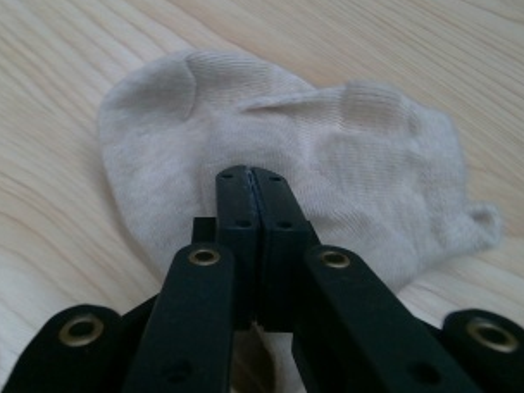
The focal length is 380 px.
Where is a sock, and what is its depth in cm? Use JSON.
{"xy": [211, 112], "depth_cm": 11.2}
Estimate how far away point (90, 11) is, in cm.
14.3
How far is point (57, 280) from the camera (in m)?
0.102
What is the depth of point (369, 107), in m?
0.112
